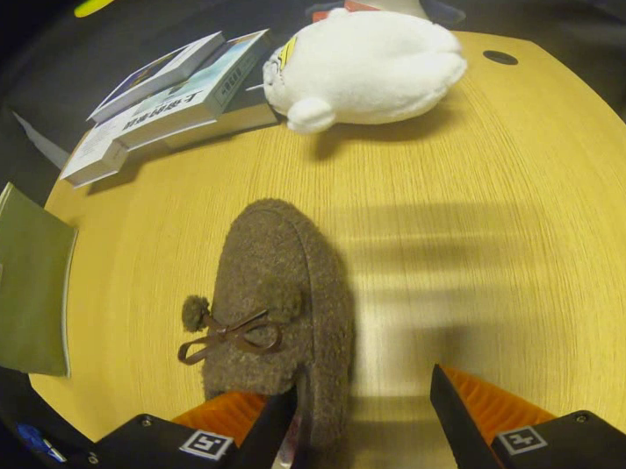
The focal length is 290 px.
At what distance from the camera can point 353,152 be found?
0.27 m

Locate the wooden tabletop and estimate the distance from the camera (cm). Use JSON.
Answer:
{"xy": [539, 223], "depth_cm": 18.3}

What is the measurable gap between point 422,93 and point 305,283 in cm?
18.9

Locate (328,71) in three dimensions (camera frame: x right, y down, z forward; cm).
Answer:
(0.6, -15.4, 20.1)

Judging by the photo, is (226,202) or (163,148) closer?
(226,202)

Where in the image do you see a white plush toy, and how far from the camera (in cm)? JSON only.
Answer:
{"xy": [363, 73], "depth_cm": 19.2}

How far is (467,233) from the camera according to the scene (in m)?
0.20

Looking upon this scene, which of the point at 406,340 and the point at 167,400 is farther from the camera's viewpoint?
the point at 167,400

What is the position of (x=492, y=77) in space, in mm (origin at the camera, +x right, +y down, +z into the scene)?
(228, -260, 282)

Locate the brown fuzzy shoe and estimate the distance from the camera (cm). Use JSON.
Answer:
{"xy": [285, 302], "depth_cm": 15.0}

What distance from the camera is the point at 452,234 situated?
0.20 meters

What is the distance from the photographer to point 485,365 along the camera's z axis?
15.1 centimetres

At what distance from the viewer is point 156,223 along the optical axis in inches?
12.07

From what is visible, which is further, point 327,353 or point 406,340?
point 406,340

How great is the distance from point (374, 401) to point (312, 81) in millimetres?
286

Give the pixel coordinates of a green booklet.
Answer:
[24,279]

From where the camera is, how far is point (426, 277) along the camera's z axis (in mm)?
193

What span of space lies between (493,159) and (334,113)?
0.15 m

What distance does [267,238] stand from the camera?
17.7 cm

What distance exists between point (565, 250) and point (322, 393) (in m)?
0.22

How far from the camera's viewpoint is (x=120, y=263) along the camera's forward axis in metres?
0.30
